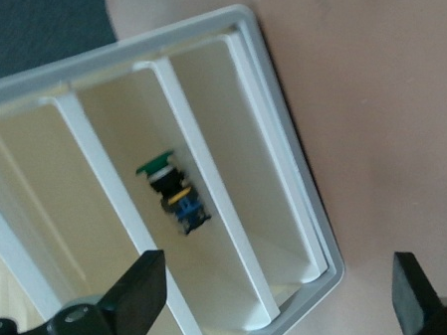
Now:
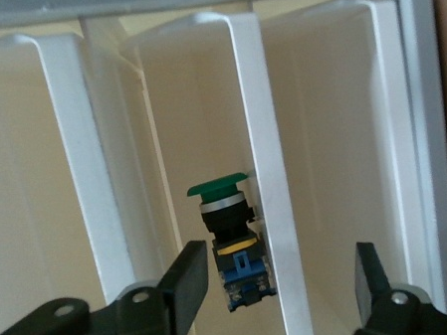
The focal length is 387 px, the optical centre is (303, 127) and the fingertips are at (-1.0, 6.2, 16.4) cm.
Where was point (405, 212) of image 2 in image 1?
[276, 155]
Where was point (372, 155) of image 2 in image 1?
[250, 124]
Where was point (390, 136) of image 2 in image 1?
[256, 110]
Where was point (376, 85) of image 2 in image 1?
[241, 82]
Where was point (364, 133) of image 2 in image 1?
[241, 111]
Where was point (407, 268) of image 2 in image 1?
[290, 201]
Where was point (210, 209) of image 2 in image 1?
[154, 179]
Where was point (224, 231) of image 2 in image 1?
[168, 189]
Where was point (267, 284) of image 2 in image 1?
[204, 213]
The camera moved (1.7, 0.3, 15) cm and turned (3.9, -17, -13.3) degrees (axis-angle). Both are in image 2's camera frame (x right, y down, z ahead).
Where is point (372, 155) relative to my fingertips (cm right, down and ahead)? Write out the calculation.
In image 1: (250, 124)
Lens distortion: small
Without the rotation = (250, 124) rotated by (-3.9, 17, 13.3) degrees = (364, 152)
Disparity in x = 364 - 372 = -8 px, too small to triangulate
Depth by eye: about 21.1 cm
Right of the camera = (x - centre x) * depth / focal length = (372 - 303) * 21.1 / 387 = 3.8 cm
Down from the camera = (y - centre y) * depth / focal length = (155 - 127) * 21.1 / 387 = 1.5 cm
Offset = (right, down, depth) - fingertips = (3.8, 1.5, 21.1) - (-1.0, 6.2, 16.4) = (4.8, -4.7, 4.7) cm
Would the fingertips close on that exact spot? no
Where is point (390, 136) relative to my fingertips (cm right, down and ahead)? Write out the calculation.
In image 1: (256, 110)
Lens distortion: small, but the shift is too small to rely on once the turn is undone
Depth by eye: about 19.0 cm
Right of the camera = (x - centre x) * depth / focal length = (390 - 303) * 19.0 / 387 = 4.3 cm
Down from the camera = (y - centre y) * depth / focal length = (136 - 127) * 19.0 / 387 = 0.4 cm
Offset = (right, down, depth) - fingertips = (4.3, 0.4, 19.0) - (-1.0, 6.2, 16.4) = (5.3, -5.8, 2.6) cm
Would the fingertips close on that exact spot? no
